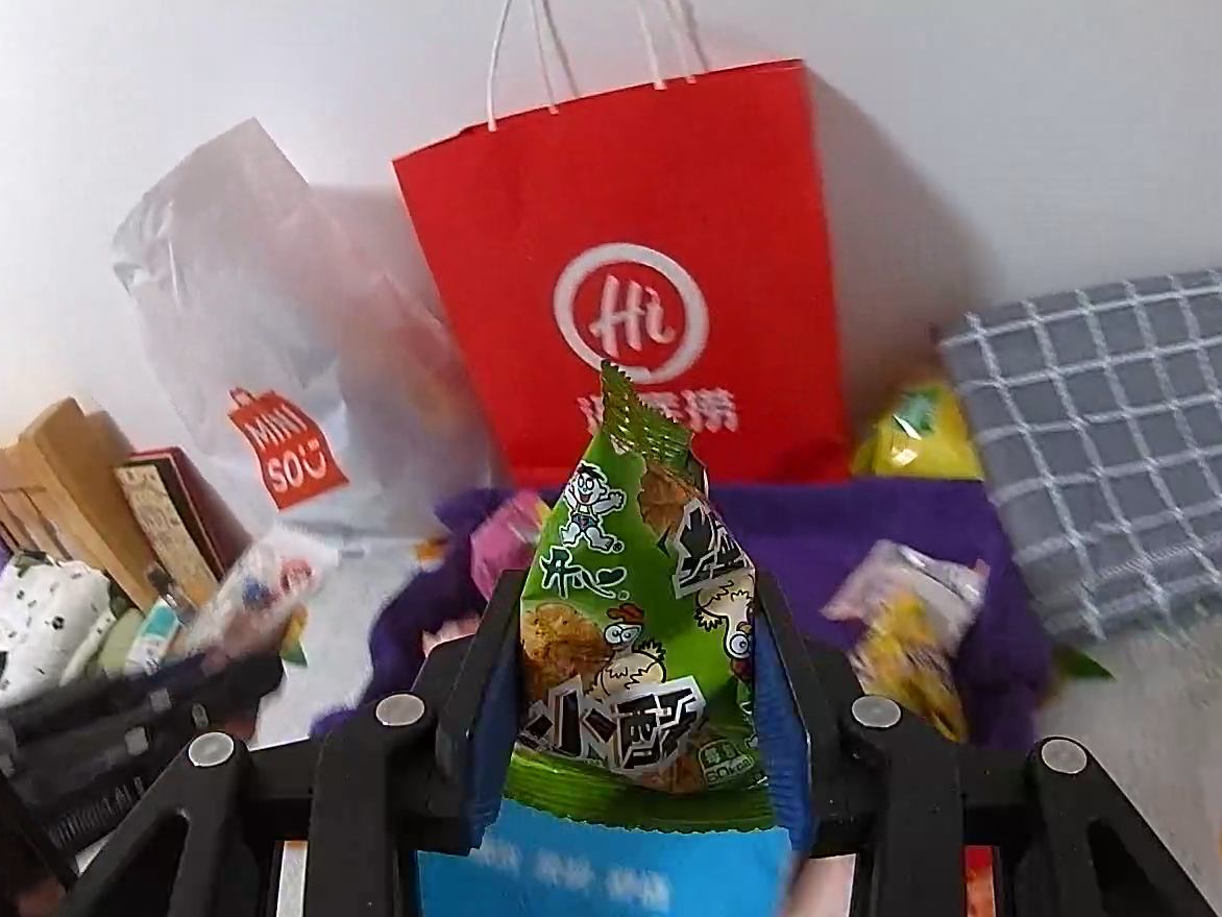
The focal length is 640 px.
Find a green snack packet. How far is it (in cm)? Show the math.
Pixel: (639, 583)
Endpoints: (524, 588), (751, 605)
Apparent size = √((751 − 524)² + (605 − 588)²) = 228 px
Physical size ≈ 4.0 cm
Depth = focal length × physical size / apparent size = 640 × 4.0 / 228 = 11.2 cm
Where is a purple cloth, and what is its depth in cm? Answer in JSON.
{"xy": [808, 536], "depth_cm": 37.9}
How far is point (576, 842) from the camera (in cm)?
19.9
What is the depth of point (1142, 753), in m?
0.20
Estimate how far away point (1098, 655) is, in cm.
25.5
